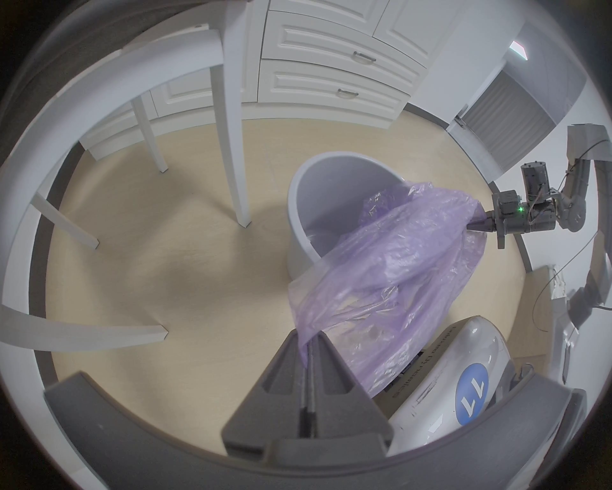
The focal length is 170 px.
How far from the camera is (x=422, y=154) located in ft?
2.787

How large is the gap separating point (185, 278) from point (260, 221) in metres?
0.231

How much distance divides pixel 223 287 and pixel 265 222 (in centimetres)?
19.3

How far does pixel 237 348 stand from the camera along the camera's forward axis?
0.989 feet

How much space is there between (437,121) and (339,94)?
187.6 centimetres

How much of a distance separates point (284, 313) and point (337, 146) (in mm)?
659

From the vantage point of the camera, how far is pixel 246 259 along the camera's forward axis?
377mm

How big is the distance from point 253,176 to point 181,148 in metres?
0.329

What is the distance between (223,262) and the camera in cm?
36.2

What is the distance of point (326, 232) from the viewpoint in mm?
420

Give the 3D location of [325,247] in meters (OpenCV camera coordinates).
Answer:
(0.050, 0.005, 0.420)

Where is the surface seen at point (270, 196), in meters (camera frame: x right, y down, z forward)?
(-0.102, -0.144, 0.461)

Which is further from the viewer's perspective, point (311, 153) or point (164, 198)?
point (311, 153)

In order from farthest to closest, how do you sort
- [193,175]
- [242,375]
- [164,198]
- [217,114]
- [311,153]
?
1. [311,153]
2. [193,175]
3. [164,198]
4. [242,375]
5. [217,114]

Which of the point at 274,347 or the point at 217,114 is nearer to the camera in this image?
the point at 217,114

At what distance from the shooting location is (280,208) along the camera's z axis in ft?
1.482

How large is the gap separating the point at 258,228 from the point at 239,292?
6.53 inches

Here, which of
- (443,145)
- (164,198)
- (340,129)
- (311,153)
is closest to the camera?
(164,198)

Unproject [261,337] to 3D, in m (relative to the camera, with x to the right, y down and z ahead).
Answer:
(-0.095, 0.199, 0.321)

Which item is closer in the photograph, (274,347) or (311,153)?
(274,347)

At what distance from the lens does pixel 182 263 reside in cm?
33.7

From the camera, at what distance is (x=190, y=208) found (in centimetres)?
39.0

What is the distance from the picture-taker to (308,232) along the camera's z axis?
411 millimetres
